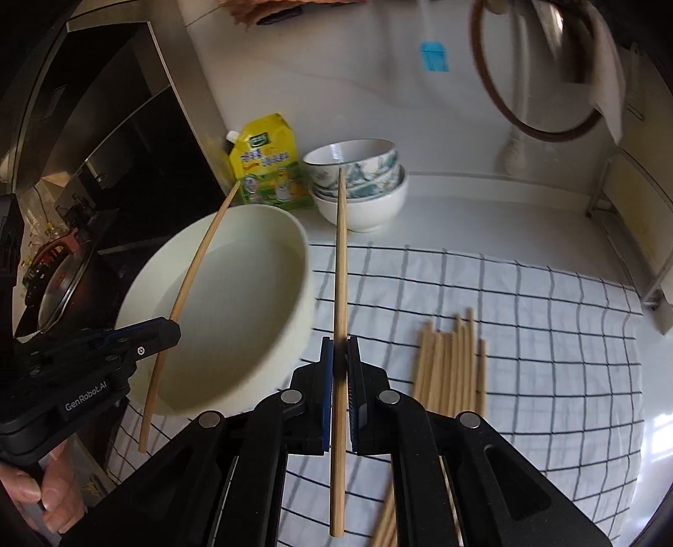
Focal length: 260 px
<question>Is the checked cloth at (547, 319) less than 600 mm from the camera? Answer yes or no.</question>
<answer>yes</answer>
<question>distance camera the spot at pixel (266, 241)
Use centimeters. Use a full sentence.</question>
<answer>The distance between the lens and the spot at pixel (266, 241) is 35.8 cm.</answer>
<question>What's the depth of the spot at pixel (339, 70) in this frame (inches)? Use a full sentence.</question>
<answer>From the viewpoint of this photo, the spot at pixel (339, 70) is 10.5 in away.</answer>
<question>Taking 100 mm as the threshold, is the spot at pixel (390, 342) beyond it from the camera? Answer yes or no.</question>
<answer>yes</answer>
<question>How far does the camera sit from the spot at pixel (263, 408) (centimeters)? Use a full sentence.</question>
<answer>The spot at pixel (263, 408) has a depth from the camera of 7.2 cm.</answer>
